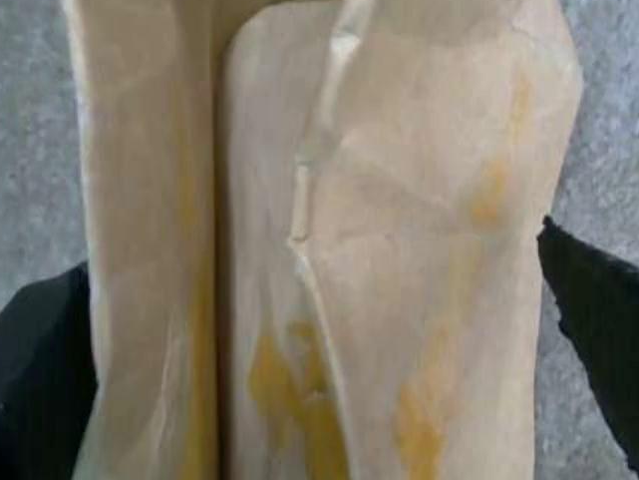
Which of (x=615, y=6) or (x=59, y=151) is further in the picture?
(x=59, y=151)

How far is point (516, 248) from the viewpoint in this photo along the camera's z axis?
0.125m

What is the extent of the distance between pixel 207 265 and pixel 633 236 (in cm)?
11.3

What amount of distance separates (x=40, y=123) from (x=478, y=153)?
0.439 ft

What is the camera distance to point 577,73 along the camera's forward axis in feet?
0.434

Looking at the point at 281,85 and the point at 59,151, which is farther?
the point at 59,151

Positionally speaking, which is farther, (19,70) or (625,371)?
(19,70)

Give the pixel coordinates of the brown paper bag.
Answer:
(325, 239)

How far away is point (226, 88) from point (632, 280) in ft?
0.320

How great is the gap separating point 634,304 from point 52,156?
0.160m

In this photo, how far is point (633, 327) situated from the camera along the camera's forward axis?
0.301 ft

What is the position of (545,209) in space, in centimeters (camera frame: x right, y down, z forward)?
(6.0, -0.6, 13.1)

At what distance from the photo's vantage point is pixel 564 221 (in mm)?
135

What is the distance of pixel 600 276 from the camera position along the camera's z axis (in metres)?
0.100

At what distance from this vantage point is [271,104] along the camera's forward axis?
0.127 meters

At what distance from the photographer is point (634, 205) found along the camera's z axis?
13.1 centimetres

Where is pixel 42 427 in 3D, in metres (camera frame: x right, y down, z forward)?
(-0.046, 0.023, 0.078)

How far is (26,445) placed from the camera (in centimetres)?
7.3
